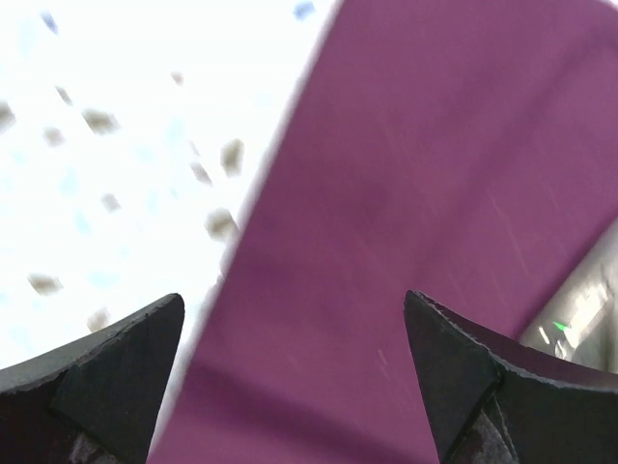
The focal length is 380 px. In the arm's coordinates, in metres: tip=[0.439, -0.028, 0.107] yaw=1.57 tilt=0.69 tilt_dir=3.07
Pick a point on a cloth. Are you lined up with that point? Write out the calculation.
Cloth: at (445, 166)
Going straight down, the gripper lands at: (292, 251)
Offset right in the picture ≈ 0.096 m
Offset up in the picture ≈ 0.054 m
Picture right, in the arm's axes = (cos(yaw), sin(yaw)) = (cos(1.57), sin(1.57)) = (0.001, 1.000)
Picture up, in the arm's axes = (-sin(yaw), cos(yaw)) = (-1.000, 0.001)
Move = offset right * picture right + offset up * picture up = 0.096 * (0.001, 1.000) + 0.054 * (-1.000, 0.001) = (-0.054, 0.096) m
Goal = tip + move = (0.439, -0.028) + (-0.054, 0.096) = (0.385, 0.068) m
Distance to move = sqrt((-0.054)^2 + 0.096^2) = 0.110 m
Lined up (within 0.02 m)? 0.110 >= 0.02, so no
